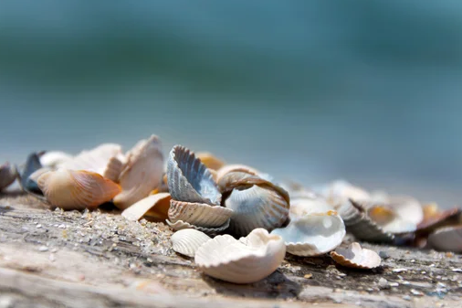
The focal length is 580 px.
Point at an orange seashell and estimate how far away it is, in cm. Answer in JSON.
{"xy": [77, 188], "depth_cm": 21.1}
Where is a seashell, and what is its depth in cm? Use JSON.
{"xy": [241, 257], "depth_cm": 16.0}
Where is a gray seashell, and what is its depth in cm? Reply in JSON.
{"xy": [257, 209], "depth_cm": 20.2}
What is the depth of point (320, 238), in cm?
19.9
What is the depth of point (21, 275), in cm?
15.7
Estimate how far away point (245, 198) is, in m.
0.202
